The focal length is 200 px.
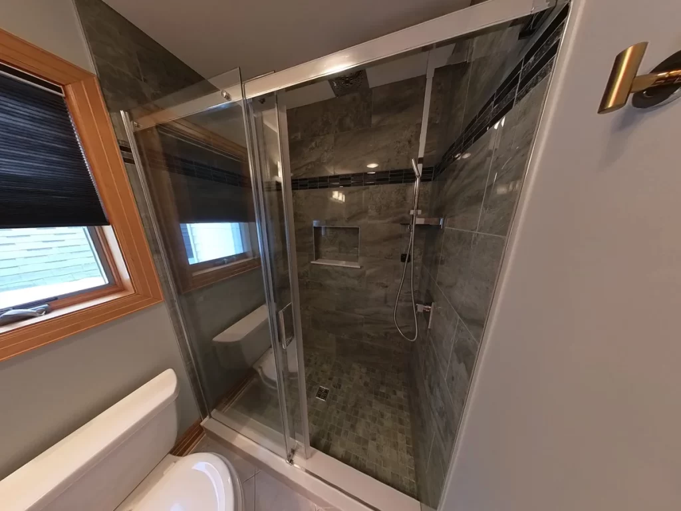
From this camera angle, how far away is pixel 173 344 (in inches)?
46.9

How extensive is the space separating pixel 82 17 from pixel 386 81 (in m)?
1.53

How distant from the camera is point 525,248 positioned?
48 cm

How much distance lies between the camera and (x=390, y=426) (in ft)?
4.70

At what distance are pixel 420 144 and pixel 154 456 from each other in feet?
7.39

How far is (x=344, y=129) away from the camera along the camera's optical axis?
1586 millimetres

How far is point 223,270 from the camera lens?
4.60ft

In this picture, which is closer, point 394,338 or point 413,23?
point 413,23

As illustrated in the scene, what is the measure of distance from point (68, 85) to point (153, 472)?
1.75 m

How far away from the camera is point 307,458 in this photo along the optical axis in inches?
46.6

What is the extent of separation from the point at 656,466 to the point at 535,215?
41cm

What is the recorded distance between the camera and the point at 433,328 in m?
1.13

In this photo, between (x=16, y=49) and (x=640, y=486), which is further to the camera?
(x=16, y=49)

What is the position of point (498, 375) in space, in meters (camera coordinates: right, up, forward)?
(0.42, -0.32, 0.53)

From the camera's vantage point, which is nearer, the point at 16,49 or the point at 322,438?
the point at 16,49

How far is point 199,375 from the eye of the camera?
135cm

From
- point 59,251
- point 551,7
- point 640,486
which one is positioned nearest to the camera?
point 640,486

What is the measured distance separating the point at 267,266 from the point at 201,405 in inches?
48.9

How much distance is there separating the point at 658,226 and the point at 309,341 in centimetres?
221

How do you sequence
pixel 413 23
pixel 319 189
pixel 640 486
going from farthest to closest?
pixel 319 189, pixel 413 23, pixel 640 486

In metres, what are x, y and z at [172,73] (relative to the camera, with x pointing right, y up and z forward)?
(-0.98, 1.06, 1.16)

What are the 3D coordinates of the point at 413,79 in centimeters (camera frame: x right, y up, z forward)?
(50, 122, 138)

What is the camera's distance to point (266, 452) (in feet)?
4.06
